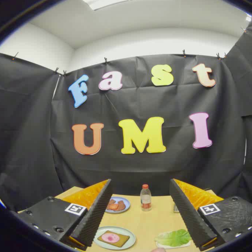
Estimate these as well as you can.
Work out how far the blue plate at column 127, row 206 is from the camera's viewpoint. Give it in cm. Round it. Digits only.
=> 58
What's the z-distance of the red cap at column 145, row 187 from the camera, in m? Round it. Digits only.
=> 0.53
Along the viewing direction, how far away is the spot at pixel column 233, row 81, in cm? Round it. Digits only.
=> 67
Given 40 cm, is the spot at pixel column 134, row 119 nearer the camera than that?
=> No.
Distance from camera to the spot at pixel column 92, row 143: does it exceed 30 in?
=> Yes.
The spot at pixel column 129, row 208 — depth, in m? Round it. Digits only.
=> 0.57
